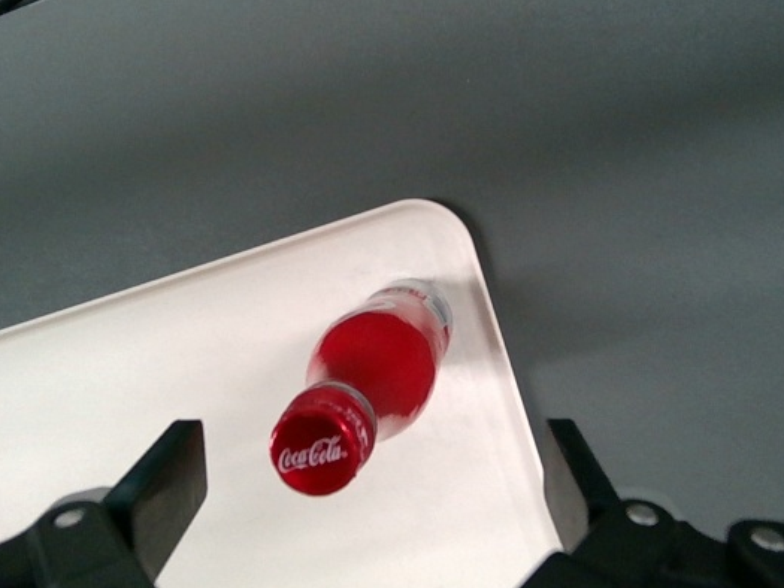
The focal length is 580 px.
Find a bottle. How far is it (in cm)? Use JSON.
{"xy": [375, 360], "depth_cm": 21.2}
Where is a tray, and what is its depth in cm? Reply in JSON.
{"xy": [41, 408], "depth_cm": 37.0}
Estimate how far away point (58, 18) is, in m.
0.363
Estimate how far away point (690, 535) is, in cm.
9.7
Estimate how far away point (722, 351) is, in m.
0.318
